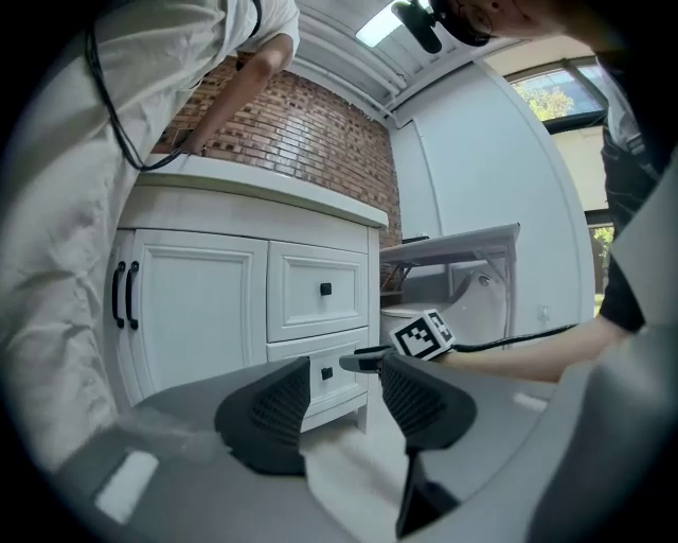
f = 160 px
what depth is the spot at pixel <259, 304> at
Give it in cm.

Roughly 30.1 cm.

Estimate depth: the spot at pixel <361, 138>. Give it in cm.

It's about 111.4 cm away.

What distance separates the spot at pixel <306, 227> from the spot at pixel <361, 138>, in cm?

Around 129.1 cm.

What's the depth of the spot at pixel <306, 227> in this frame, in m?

About 0.372 m.

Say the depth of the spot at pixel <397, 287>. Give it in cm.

Looks like 112.2 cm.

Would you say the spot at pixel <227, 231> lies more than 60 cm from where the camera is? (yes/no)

No

